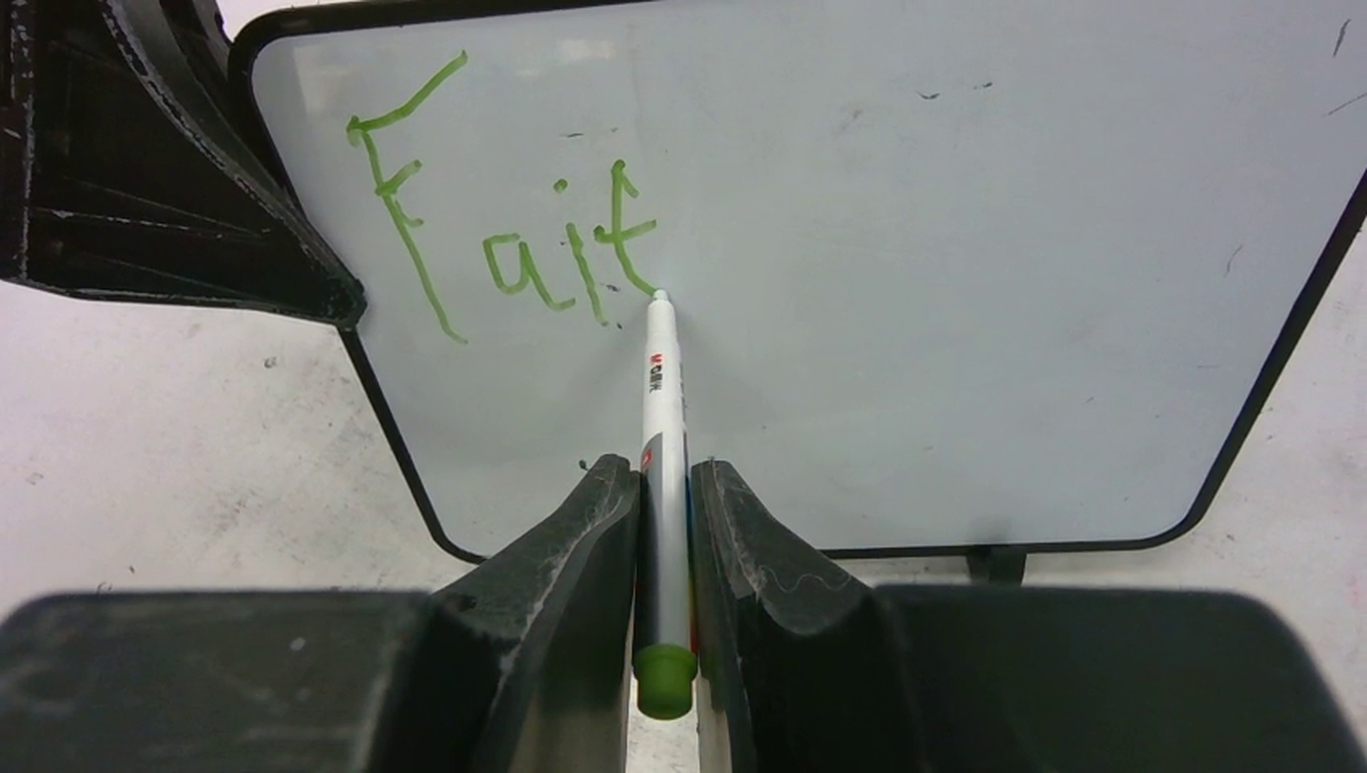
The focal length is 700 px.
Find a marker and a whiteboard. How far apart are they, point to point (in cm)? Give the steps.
Marker: pixel (666, 661), depth ~ 10.1 cm
Whiteboard: pixel (976, 210), depth ~ 18.6 cm
Difference in the image plane ~ 11.9 cm
Depth difference = 18.6 - 10.1 = 8.5 cm
Total distance = sqrt(difference in the image plane**2 + depth difference**2) = sqrt(11.9**2 + 8.5**2) = 14.6 cm
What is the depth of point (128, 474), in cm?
35.4
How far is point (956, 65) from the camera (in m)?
0.165
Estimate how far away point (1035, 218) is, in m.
0.187
